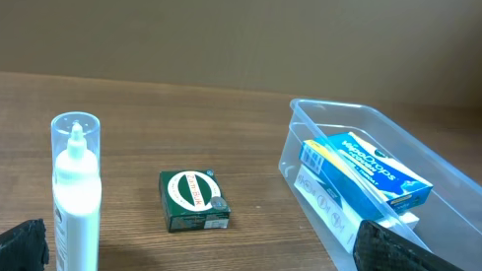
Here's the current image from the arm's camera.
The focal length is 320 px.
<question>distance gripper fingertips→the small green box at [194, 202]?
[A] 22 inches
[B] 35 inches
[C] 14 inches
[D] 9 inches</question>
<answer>D</answer>
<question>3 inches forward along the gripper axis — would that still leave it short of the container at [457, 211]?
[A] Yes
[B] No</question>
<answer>A</answer>
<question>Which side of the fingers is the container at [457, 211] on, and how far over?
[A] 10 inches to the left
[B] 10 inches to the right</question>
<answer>B</answer>
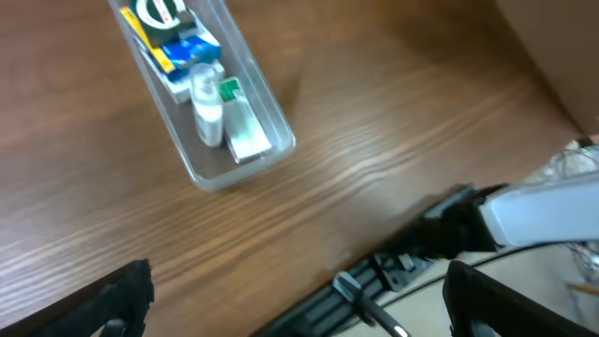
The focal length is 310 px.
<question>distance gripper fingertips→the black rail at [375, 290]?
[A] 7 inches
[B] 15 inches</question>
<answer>B</answer>
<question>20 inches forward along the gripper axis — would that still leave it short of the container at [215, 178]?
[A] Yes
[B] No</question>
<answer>B</answer>
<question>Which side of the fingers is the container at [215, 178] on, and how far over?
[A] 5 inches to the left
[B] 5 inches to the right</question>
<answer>A</answer>
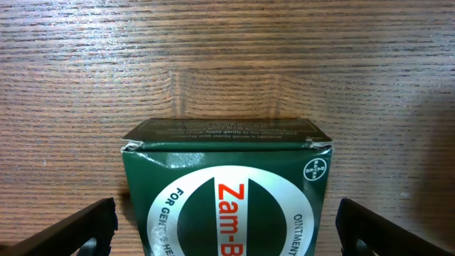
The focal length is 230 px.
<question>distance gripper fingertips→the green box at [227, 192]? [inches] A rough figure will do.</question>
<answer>1 inch</answer>
